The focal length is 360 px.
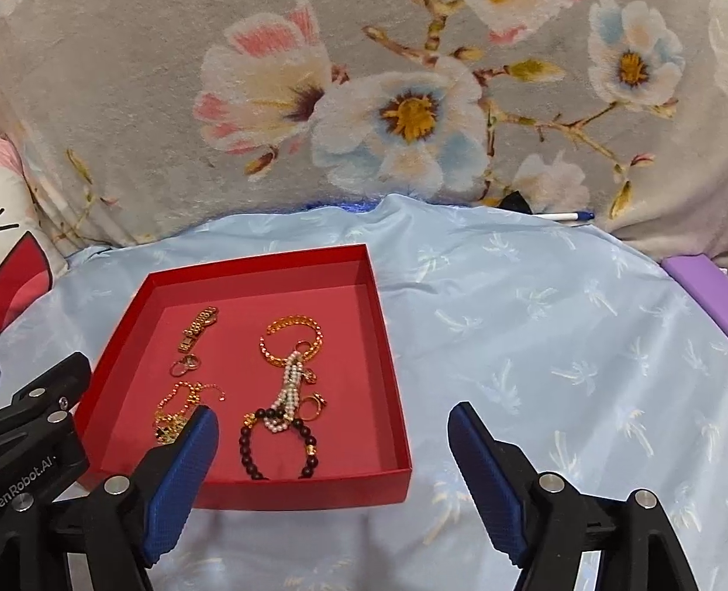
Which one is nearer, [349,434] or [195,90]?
[349,434]

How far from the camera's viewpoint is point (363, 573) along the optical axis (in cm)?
16.4

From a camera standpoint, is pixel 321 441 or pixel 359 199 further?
pixel 359 199

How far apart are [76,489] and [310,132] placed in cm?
44.4

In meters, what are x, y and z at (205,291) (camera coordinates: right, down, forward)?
(-0.172, -0.005, 0.369)

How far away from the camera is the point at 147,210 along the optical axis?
469 millimetres

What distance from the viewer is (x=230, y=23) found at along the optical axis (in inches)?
11.57

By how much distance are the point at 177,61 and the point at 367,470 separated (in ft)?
1.51

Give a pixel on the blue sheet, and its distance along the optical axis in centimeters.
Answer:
(535, 363), 28.9 centimeters

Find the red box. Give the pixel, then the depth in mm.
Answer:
(392, 392), 233 mm

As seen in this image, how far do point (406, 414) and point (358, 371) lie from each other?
0.183 feet

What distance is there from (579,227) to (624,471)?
1.103 ft

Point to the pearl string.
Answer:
(289,386)

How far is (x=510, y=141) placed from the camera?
40.8cm

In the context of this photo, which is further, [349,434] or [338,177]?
[338,177]

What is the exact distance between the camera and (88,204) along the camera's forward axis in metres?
0.45

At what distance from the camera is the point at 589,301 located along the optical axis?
33.6 cm

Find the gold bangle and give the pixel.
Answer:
(293, 341)

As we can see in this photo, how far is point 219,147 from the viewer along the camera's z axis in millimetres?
414

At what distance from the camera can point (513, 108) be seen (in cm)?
37.2

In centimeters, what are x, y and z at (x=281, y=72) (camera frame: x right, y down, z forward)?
(-8.7, -25.5, 34.8)
